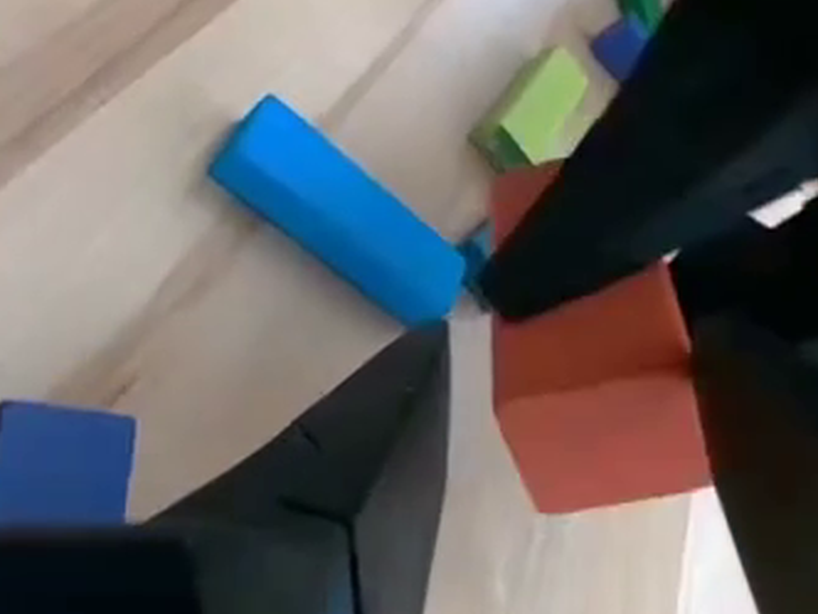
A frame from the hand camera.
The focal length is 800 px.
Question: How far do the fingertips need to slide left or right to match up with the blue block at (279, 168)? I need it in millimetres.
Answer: 63mm to the left

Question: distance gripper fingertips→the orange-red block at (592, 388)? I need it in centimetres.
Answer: 1.0cm

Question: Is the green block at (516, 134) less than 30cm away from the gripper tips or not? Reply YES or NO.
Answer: YES

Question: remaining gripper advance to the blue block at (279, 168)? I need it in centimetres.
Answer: 10.1cm

